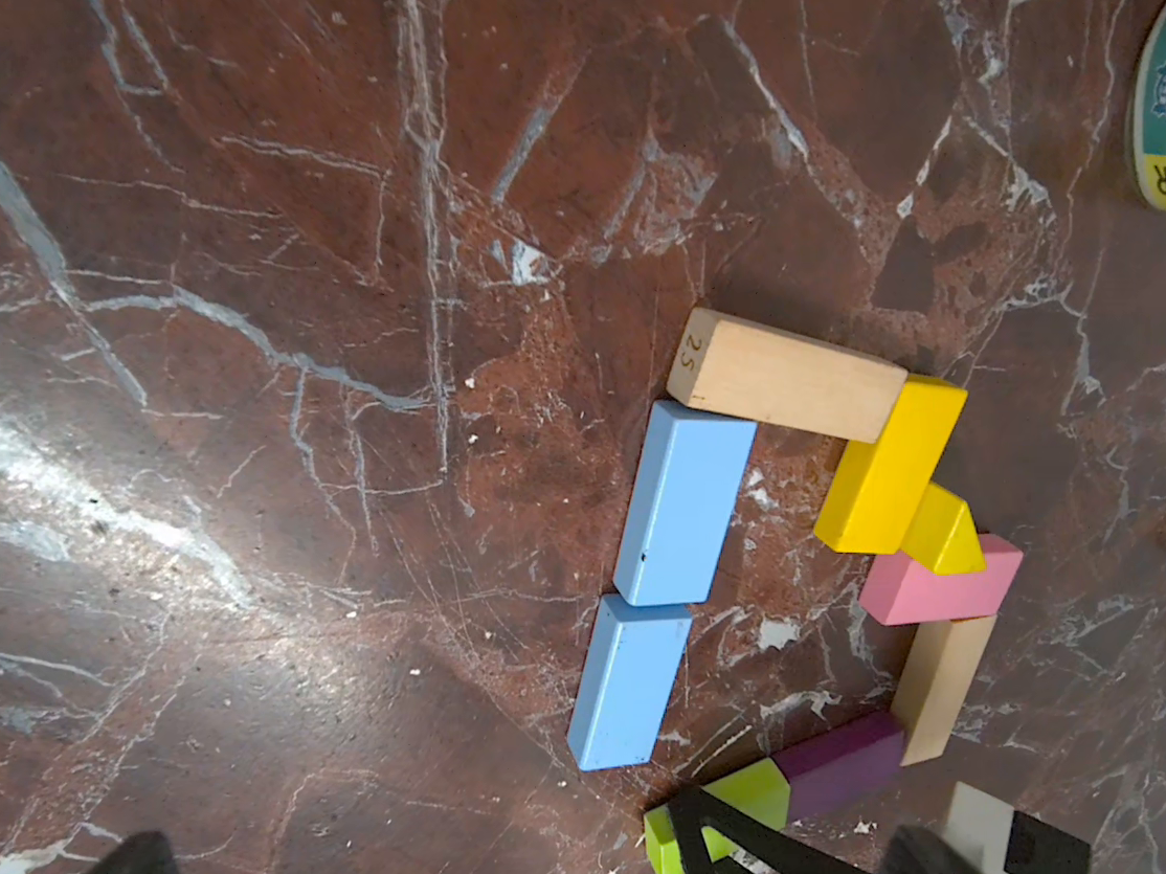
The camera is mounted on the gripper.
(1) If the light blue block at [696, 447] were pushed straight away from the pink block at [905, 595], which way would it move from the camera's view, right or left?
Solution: Left.
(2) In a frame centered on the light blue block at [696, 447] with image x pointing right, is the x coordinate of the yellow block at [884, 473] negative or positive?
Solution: Positive.
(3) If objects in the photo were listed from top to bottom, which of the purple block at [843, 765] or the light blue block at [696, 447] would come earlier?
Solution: The light blue block.
